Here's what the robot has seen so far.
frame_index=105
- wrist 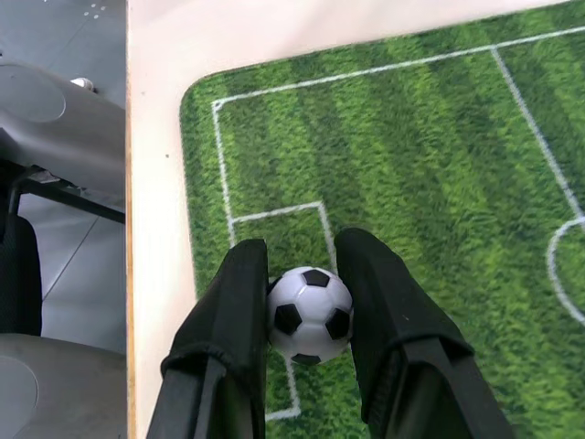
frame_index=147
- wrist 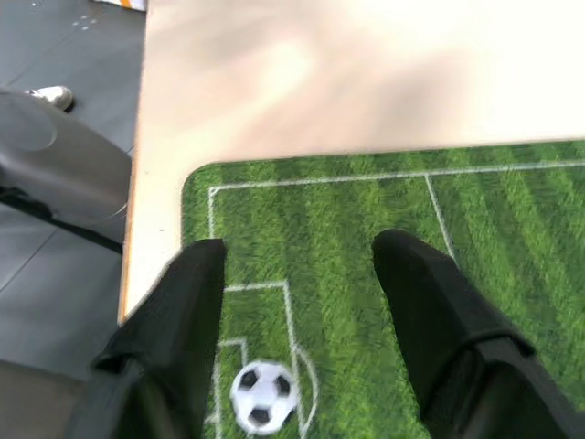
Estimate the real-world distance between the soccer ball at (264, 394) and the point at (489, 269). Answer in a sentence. A straight line from the soccer ball at (264, 394) to the point at (489, 269) would be 11.5 cm long.
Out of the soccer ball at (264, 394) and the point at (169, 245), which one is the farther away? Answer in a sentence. Looking at the soccer ball at (264, 394) and the point at (169, 245), the one further back is the point at (169, 245).
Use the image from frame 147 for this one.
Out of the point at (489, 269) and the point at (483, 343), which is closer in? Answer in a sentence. Of the point at (489, 269) and the point at (483, 343), the shallower in depth is the point at (483, 343).
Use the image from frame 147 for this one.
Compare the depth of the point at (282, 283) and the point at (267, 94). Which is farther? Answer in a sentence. Comparing how far the point at (282, 283) and the point at (267, 94) are from the camera, the farther is the point at (267, 94).
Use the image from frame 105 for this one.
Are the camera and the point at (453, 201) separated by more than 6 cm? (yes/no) yes
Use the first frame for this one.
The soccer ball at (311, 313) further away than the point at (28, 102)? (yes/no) no
